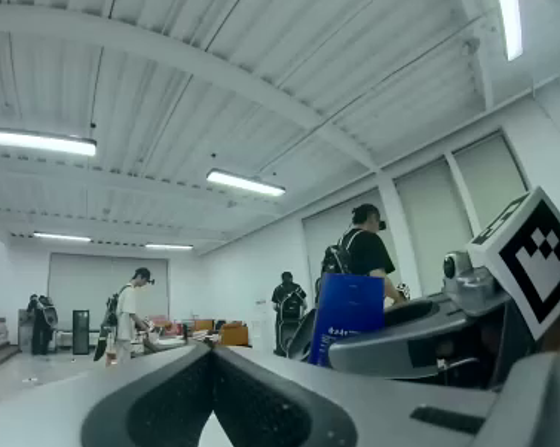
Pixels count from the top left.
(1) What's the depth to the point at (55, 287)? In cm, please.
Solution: Somewhere near 357.4 centimeters.
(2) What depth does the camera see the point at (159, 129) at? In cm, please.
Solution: Roughly 207.5 centimeters.
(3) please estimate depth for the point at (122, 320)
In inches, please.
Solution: Estimated at 79.4 inches.
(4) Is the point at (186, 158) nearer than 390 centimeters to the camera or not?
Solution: yes
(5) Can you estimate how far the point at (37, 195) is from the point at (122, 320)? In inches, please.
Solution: 107.0 inches
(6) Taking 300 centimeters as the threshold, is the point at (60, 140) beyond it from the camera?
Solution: no
